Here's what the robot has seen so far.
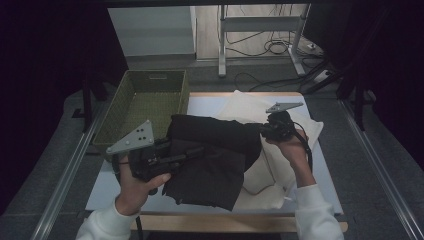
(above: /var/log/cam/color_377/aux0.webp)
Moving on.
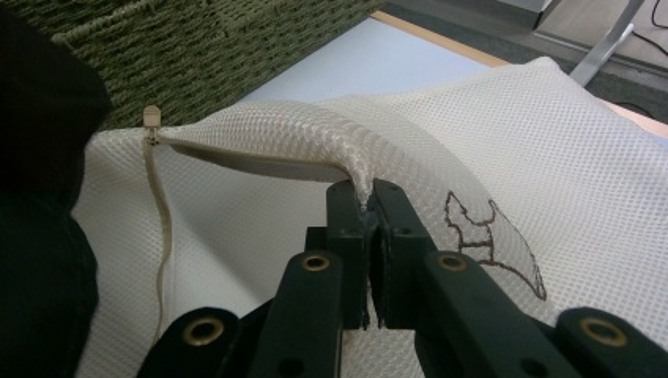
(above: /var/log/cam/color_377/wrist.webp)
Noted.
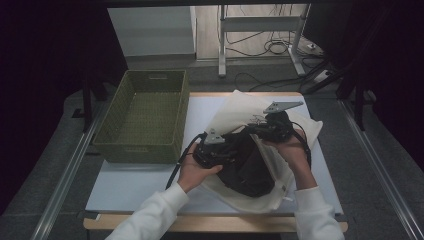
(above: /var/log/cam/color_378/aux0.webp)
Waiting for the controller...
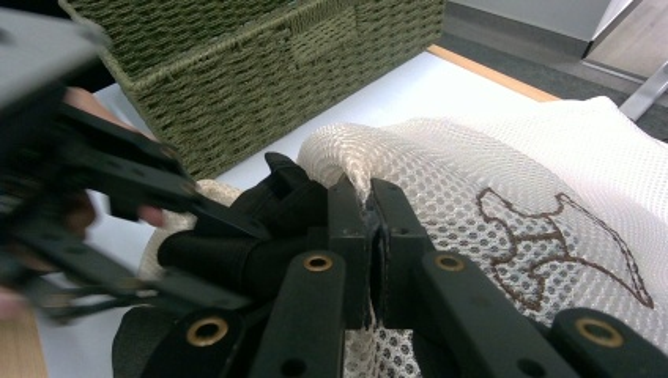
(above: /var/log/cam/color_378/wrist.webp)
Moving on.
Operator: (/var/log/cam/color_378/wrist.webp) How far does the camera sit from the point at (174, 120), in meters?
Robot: 0.29
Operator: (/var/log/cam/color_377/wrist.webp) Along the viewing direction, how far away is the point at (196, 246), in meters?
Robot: 0.24
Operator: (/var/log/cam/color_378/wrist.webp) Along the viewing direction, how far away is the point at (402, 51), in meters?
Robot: 0.42
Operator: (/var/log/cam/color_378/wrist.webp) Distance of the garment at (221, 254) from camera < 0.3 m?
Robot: yep
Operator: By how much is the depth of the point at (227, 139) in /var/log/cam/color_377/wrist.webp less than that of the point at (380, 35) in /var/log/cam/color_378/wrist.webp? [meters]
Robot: 0.22
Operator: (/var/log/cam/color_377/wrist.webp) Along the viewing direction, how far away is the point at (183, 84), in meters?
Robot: 0.30
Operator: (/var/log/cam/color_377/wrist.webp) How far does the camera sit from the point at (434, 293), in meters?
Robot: 0.06
